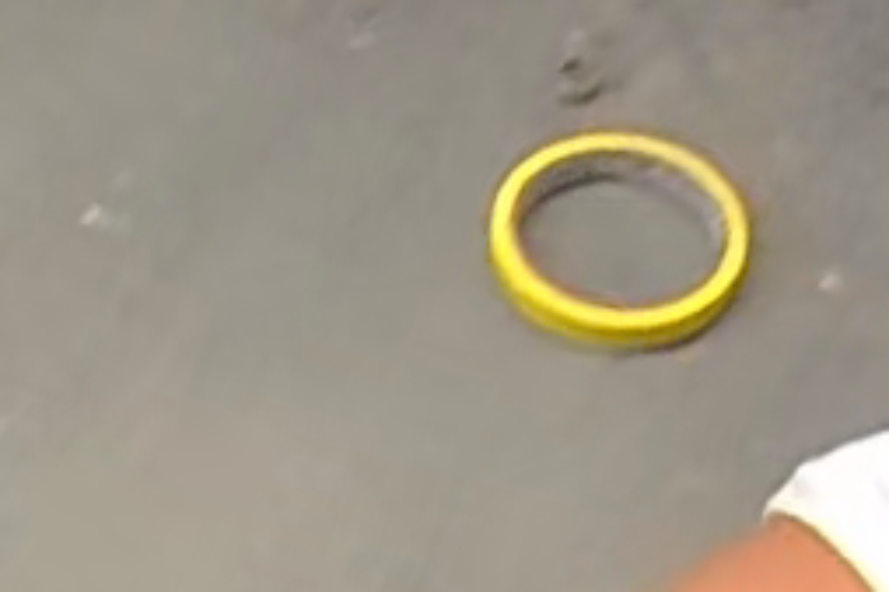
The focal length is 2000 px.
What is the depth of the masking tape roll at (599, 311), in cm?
76.1
